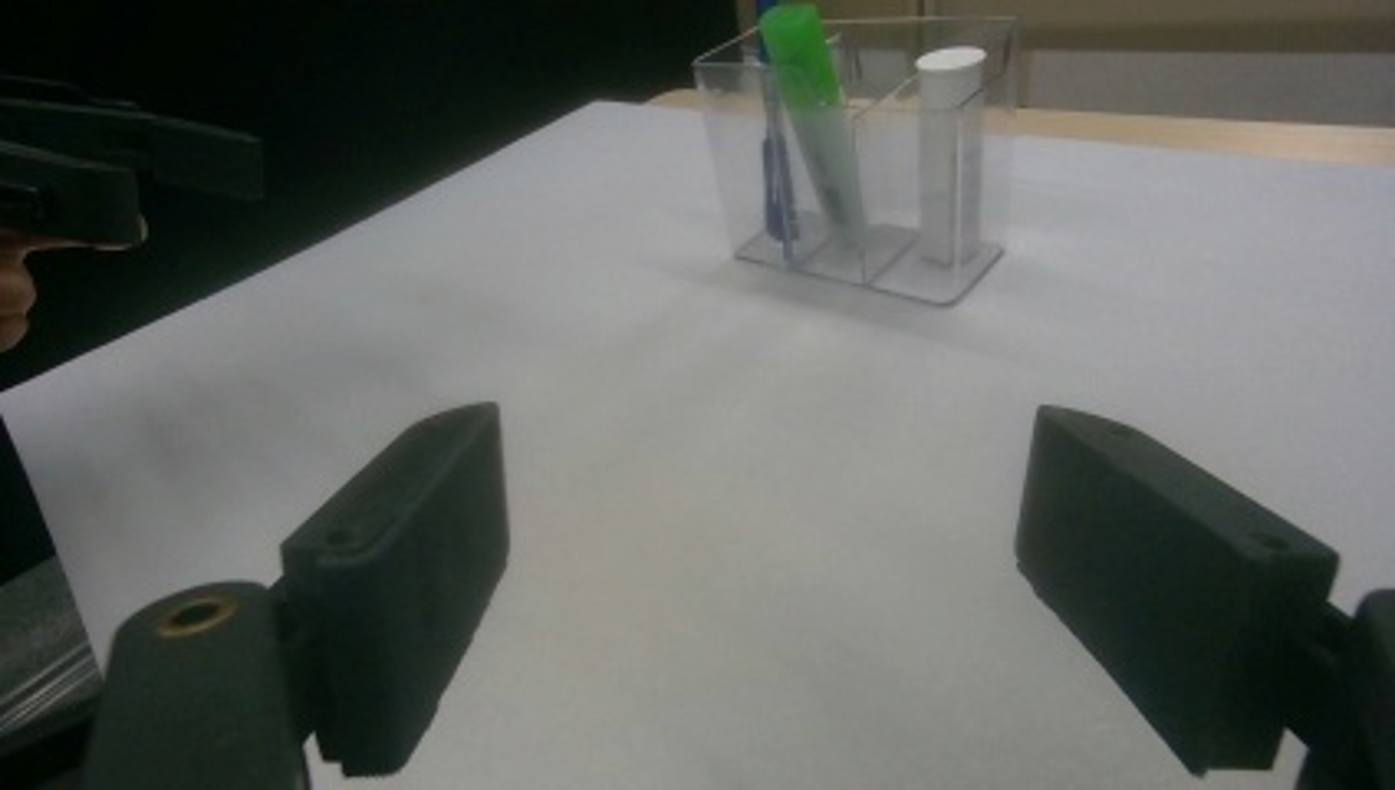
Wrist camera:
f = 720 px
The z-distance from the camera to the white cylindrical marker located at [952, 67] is 281 mm.
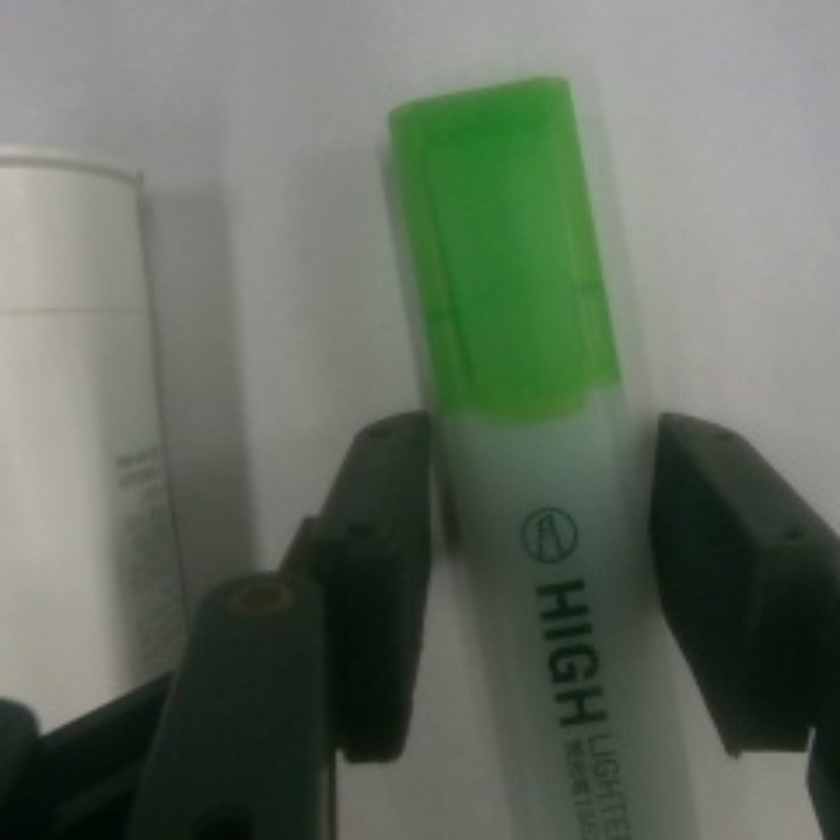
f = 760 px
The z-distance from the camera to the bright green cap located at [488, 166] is 96 mm.
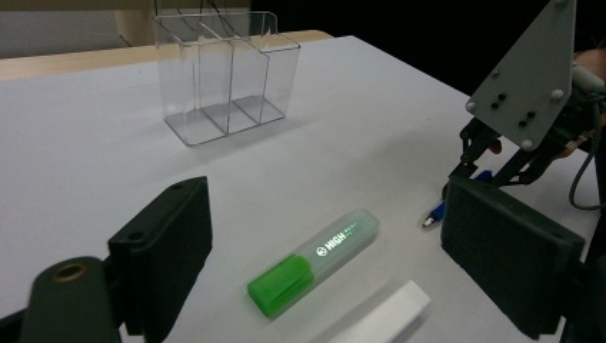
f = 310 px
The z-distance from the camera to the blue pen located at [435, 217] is 293 mm.
